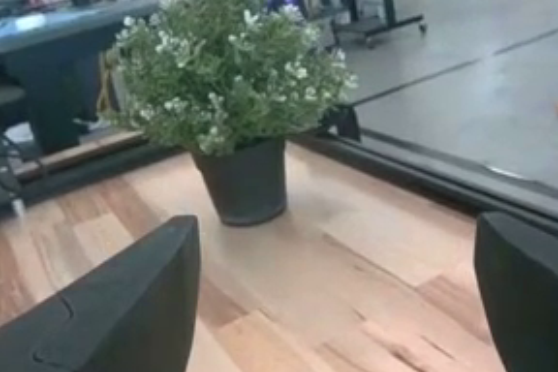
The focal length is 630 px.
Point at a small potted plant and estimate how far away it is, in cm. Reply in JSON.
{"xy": [233, 82], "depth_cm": 49.5}
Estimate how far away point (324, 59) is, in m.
0.519
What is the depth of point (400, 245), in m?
0.484
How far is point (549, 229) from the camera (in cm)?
44.2
